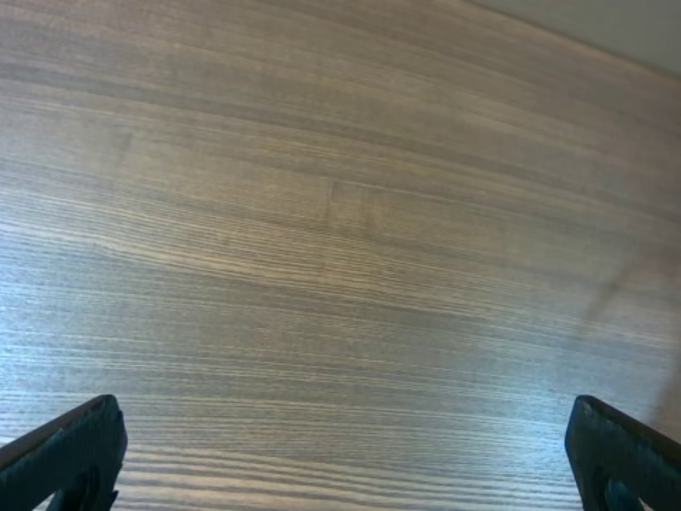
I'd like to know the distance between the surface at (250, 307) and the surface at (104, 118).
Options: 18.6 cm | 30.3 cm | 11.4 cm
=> 18.6 cm
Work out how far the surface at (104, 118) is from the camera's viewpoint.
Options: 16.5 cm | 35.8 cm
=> 35.8 cm
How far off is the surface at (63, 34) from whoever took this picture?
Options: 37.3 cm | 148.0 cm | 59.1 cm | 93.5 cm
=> 37.3 cm
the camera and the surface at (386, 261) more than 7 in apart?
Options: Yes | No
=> Yes
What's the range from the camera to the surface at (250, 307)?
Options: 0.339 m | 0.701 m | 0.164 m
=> 0.339 m
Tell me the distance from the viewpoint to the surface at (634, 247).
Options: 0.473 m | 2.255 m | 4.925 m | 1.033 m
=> 0.473 m
